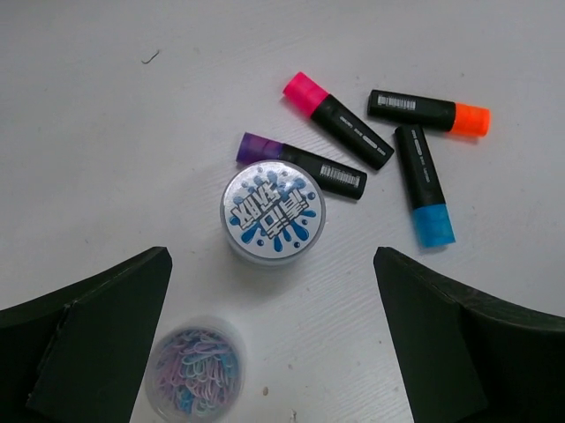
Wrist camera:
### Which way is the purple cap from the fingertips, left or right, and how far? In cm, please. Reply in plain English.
Roughly 1.6 cm to the left.

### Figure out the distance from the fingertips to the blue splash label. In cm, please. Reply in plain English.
Something like 6.1 cm.

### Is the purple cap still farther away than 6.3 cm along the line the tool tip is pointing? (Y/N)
Y

